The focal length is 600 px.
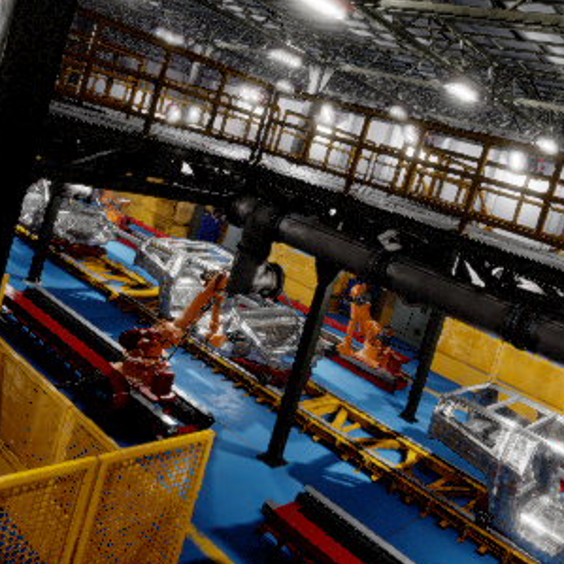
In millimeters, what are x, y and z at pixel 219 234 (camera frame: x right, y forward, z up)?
(-2310, 25248, 2052)

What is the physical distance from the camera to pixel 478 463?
8.45m

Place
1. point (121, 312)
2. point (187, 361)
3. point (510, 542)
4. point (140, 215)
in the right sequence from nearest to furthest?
point (510, 542)
point (187, 361)
point (121, 312)
point (140, 215)

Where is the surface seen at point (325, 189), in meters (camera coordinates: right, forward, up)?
(0.70, 9.05, 1.43)

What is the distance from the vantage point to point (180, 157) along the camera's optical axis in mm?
9040

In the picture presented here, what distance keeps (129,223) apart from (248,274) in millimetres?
13865

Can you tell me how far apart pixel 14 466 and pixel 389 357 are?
8287 mm

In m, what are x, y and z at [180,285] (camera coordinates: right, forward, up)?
(-2.11, 14.08, 0.01)

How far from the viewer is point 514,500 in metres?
8.08

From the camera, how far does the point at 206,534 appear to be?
7787 mm

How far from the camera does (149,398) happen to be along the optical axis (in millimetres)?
9956

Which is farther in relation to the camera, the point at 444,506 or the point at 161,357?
the point at 161,357

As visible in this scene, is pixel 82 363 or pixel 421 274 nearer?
pixel 421 274

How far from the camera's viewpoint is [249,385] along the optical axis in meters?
12.1

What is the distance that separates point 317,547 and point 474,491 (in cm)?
403

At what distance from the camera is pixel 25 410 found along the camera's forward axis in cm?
741

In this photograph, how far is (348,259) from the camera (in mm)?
8042

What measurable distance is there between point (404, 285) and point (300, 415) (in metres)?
4.56

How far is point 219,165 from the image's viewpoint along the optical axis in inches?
377

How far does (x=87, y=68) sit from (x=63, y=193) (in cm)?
601

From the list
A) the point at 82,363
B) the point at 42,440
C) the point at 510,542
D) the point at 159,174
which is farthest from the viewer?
the point at 159,174

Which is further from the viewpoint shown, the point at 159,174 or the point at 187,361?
the point at 187,361

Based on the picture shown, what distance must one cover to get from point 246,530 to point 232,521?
0.22 meters
